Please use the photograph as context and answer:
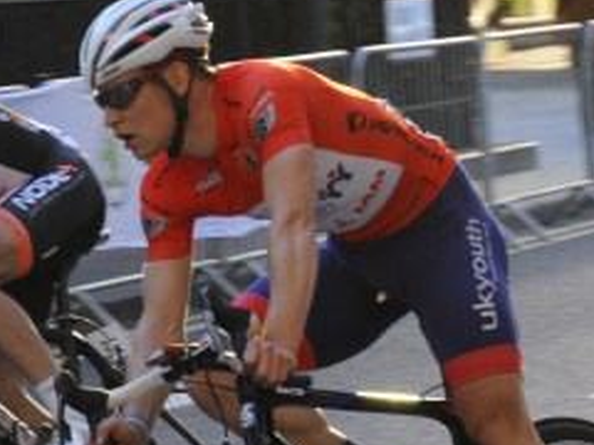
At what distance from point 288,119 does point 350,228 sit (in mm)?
432

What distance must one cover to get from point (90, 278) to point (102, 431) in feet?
27.4

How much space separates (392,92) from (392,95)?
0.01m

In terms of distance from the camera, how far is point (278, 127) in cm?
544

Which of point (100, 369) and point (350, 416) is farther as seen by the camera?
point (350, 416)

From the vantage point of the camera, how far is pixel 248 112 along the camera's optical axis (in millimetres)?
5455

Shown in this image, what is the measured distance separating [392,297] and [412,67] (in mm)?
10410

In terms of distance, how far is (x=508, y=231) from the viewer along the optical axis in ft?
55.0

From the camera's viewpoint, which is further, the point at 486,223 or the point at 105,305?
the point at 105,305

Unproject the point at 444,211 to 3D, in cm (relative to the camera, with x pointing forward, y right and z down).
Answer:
(580, 31, -2)

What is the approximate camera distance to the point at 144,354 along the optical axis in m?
5.57

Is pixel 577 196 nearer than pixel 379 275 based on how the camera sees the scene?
No

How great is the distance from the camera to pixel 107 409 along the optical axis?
5.51 meters

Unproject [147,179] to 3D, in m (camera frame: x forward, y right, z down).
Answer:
(5.69, -0.31, -0.09)

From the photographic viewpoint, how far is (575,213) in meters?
17.7

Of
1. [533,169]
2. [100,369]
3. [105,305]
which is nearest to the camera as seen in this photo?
[100,369]

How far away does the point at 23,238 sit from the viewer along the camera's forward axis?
7465 millimetres

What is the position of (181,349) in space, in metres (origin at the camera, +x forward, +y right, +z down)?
(5.22, -0.22, 0.24)

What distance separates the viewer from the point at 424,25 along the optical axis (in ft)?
65.6

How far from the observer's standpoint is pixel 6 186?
772cm

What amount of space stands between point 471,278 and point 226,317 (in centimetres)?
59

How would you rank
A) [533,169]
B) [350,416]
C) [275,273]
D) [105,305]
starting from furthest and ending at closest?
1. [533,169]
2. [105,305]
3. [350,416]
4. [275,273]

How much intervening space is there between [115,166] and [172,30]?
7836 millimetres
